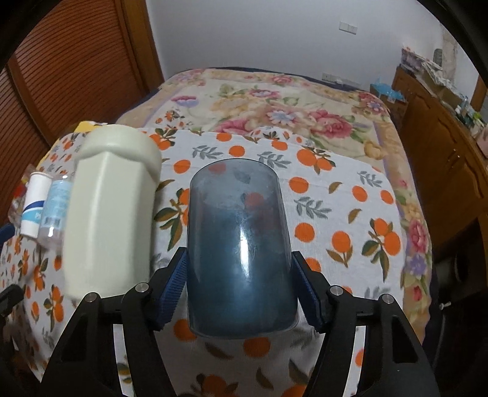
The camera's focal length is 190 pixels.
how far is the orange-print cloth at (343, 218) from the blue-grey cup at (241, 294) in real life 13.7 centimeters
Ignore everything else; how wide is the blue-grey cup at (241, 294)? 5.8 centimeters
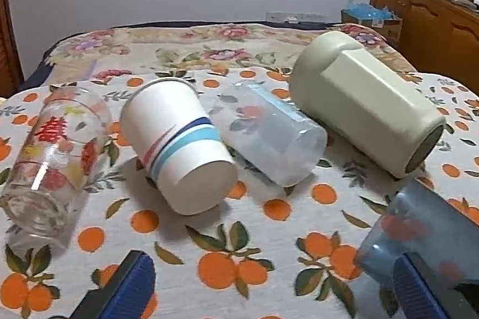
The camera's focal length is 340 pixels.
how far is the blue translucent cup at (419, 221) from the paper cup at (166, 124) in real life 16.8 centimeters
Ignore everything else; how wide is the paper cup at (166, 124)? 5.5 centimeters
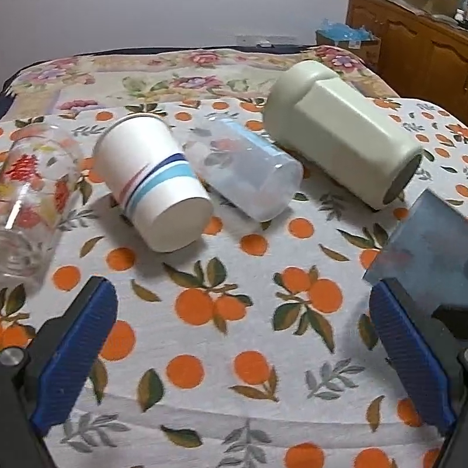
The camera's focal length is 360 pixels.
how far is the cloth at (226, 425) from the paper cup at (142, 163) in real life 16.8 centimeters
